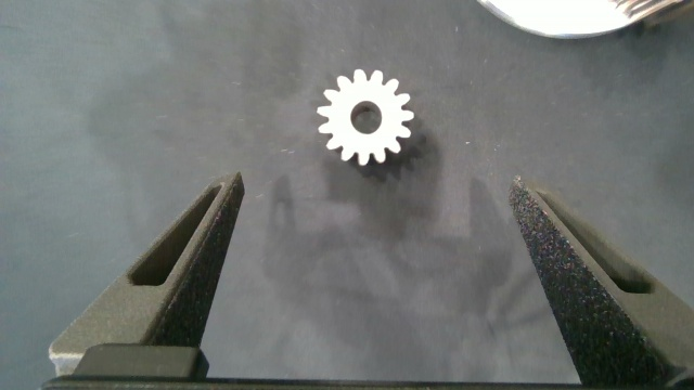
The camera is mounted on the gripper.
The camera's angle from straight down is 6°.
